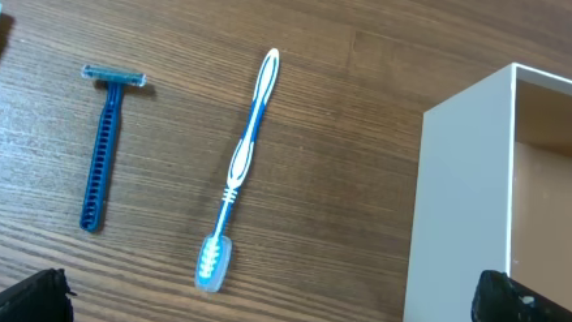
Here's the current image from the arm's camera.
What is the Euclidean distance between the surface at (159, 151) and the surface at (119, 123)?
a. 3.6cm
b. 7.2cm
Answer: a.
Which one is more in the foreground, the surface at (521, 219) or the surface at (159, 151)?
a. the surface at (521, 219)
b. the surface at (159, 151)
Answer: b.
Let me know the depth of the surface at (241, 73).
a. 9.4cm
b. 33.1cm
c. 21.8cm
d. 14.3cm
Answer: b.
